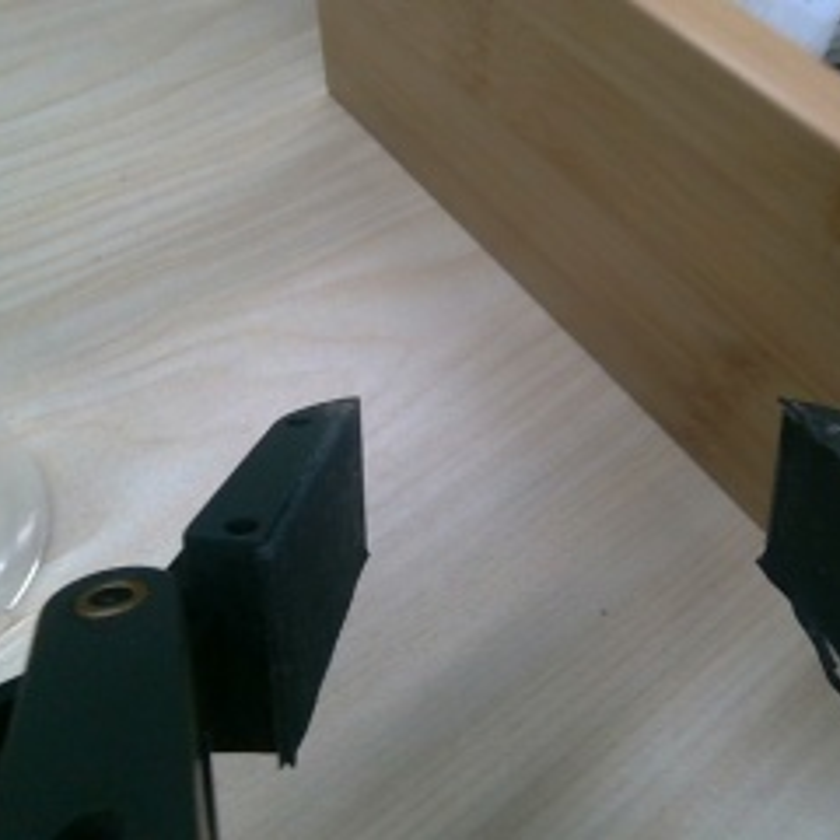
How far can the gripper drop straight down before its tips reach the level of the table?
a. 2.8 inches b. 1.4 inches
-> b
